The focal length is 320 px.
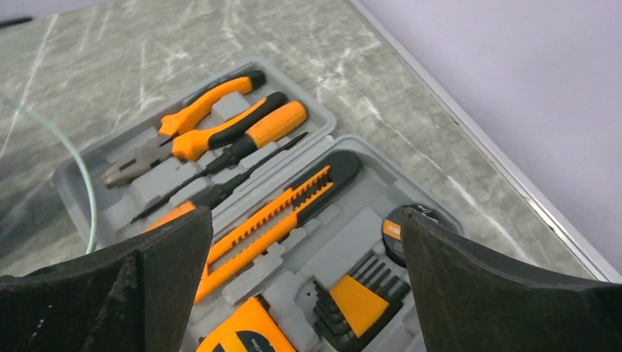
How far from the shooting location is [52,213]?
249mm

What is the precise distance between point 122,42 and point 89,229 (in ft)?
0.793

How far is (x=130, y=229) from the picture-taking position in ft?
0.764

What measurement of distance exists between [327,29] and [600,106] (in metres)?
0.264

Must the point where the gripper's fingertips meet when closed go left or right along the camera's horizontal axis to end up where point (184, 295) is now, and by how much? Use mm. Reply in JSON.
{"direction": "left", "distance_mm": 44}

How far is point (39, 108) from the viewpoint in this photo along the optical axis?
30.7 centimetres

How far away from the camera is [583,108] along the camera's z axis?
0.229m

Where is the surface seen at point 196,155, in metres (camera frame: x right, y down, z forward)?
(-0.097, -0.016, 0.256)

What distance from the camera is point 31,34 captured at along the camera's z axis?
0.365m

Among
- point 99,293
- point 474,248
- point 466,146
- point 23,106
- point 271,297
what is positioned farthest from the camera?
point 23,106

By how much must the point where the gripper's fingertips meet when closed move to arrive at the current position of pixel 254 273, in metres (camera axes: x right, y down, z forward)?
(-0.035, 0.045, 0.057)

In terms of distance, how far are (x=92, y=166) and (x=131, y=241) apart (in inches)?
7.92

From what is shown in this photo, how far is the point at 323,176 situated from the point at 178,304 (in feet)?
0.472

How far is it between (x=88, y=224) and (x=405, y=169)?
241mm

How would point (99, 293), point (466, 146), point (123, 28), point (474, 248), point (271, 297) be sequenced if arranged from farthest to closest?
point (123, 28) → point (466, 146) → point (271, 297) → point (474, 248) → point (99, 293)

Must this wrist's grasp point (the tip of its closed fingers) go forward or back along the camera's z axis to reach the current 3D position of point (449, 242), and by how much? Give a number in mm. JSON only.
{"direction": "back", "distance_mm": 50}

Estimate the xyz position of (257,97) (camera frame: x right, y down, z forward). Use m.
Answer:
(-0.056, -0.072, 0.297)

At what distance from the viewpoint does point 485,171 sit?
0.871ft

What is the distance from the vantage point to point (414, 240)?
12.8cm

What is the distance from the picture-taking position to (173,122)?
0.859 ft

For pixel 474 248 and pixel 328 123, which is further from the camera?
pixel 328 123

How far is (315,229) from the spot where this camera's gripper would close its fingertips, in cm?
8.4

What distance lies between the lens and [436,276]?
0.104m

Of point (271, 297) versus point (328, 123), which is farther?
point (328, 123)

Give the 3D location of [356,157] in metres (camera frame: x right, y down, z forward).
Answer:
(0.031, -0.013, 0.249)

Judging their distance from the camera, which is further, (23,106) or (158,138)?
(23,106)

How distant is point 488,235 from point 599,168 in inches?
3.82
